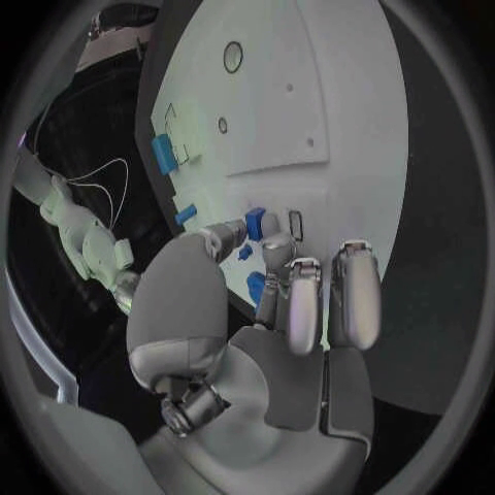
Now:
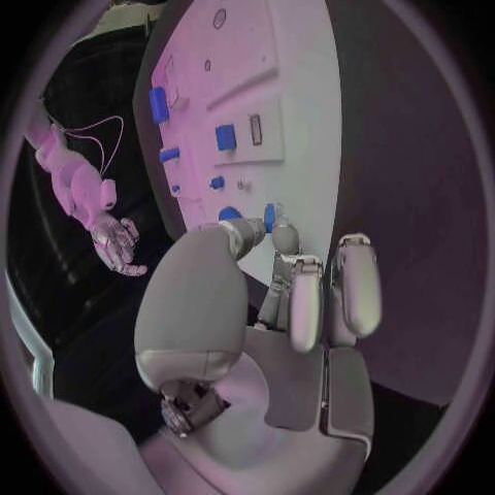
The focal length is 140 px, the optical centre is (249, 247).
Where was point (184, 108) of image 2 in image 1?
[195, 162]
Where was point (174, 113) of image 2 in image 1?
[185, 167]
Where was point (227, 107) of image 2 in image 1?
[254, 182]
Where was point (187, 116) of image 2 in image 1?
[201, 174]
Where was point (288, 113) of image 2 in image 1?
[336, 213]
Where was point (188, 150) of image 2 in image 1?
[207, 211]
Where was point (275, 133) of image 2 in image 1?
[320, 234]
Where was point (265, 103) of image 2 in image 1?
[310, 199]
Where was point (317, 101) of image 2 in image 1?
[372, 207]
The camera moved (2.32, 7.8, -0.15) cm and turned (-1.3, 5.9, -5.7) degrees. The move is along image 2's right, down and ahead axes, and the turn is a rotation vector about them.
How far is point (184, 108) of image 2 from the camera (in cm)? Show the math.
Match in image 1: (195, 162)
Lens distortion: too large to triangulate
Depth ≈ 17.8 cm
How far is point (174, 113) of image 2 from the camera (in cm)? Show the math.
Match in image 1: (185, 167)
Lens distortion: too large to triangulate
Depth ≈ 20.0 cm
